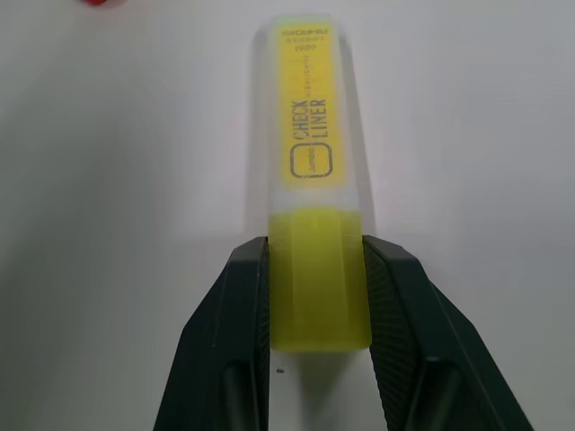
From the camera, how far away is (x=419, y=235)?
0.355 ft

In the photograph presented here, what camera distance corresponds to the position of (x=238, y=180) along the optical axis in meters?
0.121

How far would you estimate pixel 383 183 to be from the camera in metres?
0.115

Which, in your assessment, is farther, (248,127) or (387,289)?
(248,127)

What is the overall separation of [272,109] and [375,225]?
0.048 meters

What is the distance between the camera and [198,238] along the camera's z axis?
113mm

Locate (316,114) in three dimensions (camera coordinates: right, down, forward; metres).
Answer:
(0.010, -0.030, 0.105)

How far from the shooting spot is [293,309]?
85 millimetres

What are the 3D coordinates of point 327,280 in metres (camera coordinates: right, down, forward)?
(0.011, 0.016, 0.086)

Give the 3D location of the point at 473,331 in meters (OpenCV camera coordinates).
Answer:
(0.034, 0.021, 0.063)

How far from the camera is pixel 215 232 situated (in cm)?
11.4

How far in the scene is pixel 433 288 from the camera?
0.222 ft

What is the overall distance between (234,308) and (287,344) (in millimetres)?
23

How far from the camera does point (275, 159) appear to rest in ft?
0.328

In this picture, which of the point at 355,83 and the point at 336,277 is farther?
the point at 355,83

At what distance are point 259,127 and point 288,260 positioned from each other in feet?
0.197

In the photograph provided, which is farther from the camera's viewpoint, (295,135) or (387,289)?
(295,135)

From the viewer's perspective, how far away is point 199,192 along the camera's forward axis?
0.120 metres

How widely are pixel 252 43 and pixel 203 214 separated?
75 mm

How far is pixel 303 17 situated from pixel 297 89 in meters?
0.031
